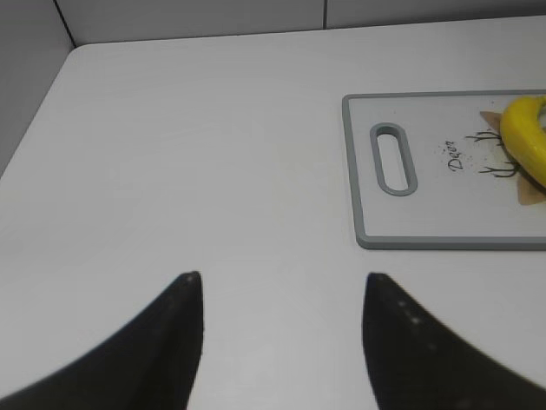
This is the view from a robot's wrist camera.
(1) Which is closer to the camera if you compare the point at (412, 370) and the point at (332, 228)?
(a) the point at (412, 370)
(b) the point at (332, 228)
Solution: (a) the point at (412, 370)
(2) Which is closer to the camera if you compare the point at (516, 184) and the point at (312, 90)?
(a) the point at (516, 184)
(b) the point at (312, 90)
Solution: (a) the point at (516, 184)
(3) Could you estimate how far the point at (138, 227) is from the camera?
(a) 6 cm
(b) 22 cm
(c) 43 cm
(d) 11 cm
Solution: (c) 43 cm
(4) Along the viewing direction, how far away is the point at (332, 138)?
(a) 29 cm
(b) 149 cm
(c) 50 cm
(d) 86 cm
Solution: (c) 50 cm
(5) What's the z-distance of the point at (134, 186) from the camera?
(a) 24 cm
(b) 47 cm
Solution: (b) 47 cm
